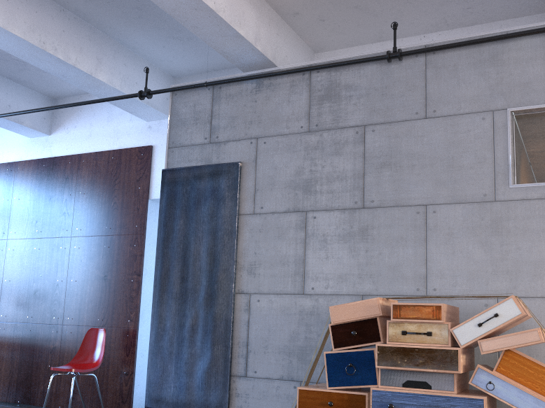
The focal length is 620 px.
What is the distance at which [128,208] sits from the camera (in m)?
7.41

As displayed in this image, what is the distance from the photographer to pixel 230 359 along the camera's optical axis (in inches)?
207

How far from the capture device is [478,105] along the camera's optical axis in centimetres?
474

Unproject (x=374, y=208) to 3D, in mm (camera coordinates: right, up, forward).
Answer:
(813, -40, 4954)

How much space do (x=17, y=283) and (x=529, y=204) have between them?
20.8 ft

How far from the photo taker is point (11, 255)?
8.15 m

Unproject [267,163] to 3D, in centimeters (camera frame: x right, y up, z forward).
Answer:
(-4, 36, 548)

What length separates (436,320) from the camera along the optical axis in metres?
3.81

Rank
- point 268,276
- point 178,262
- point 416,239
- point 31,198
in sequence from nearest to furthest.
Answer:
1. point 416,239
2. point 268,276
3. point 178,262
4. point 31,198

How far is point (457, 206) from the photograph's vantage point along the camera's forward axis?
4.66 m

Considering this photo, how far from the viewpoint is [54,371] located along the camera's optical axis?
24.4ft

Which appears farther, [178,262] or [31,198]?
[31,198]

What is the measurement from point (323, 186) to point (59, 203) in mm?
4185

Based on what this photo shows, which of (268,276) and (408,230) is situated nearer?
(408,230)

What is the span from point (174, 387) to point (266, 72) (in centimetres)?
294

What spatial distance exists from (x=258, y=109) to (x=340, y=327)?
230 cm

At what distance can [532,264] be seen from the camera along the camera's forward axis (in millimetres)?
4352

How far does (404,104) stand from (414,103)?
79 mm

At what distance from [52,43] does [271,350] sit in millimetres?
3456

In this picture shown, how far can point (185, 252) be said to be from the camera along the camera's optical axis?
5643mm

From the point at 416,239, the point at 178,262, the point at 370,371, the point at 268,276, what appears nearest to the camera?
the point at 370,371

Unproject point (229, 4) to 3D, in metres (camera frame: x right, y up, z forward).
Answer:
(-0.35, 1.62, 5.08)

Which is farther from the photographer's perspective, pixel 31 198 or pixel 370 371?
pixel 31 198
